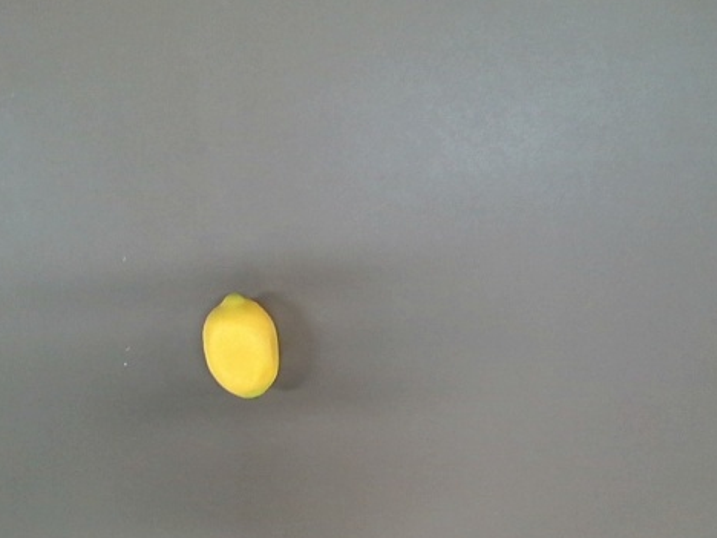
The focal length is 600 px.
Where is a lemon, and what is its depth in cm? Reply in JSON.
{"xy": [239, 337], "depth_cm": 49.6}
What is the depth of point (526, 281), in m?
0.529
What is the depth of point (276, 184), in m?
0.509
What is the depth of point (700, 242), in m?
0.518
